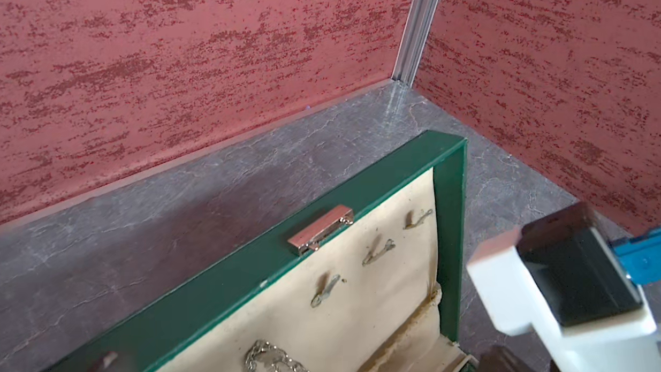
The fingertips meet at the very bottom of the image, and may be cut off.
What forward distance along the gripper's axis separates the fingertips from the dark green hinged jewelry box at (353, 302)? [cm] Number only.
9.3
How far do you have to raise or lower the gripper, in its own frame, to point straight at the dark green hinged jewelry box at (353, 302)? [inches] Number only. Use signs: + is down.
3.1
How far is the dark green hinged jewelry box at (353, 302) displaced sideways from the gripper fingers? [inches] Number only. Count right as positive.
1.1
